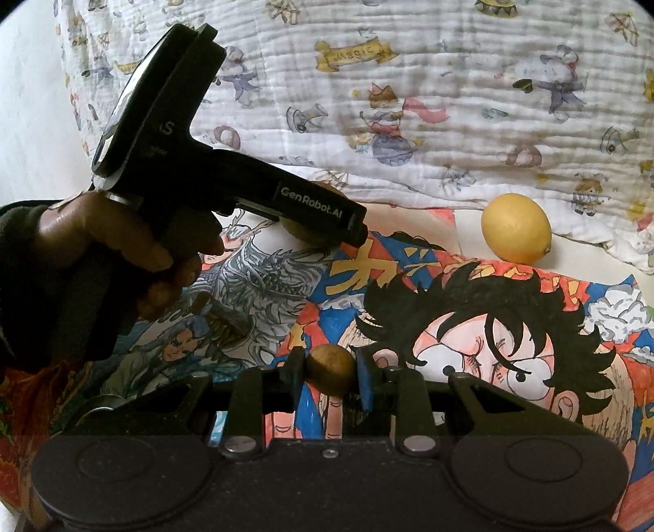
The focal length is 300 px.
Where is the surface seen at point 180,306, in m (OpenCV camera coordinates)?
(-0.118, 0.019, 0.218)

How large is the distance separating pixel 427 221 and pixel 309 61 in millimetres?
187

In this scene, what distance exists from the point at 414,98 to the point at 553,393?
0.25m

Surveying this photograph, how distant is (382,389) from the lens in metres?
0.10

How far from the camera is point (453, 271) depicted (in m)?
0.22

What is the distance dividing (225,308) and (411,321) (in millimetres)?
130

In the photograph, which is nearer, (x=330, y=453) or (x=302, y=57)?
(x=330, y=453)

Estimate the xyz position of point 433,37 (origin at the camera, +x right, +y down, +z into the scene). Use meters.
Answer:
(0.084, -0.200, 0.181)

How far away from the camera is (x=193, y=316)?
0.690 ft

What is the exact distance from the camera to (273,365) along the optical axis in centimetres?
17.4

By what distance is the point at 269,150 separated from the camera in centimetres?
30.6

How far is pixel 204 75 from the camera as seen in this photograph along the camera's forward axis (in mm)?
102

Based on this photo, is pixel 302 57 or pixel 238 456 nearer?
pixel 238 456

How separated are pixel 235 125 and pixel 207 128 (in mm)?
46

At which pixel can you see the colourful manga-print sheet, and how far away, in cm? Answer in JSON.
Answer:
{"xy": [470, 327], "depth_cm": 17.8}

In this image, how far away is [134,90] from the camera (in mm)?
87

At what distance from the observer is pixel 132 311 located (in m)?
0.14

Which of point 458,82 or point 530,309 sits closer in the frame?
point 530,309

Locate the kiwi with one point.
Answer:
(301,237)

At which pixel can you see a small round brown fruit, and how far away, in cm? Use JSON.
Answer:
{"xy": [330, 370], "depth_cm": 12.9}
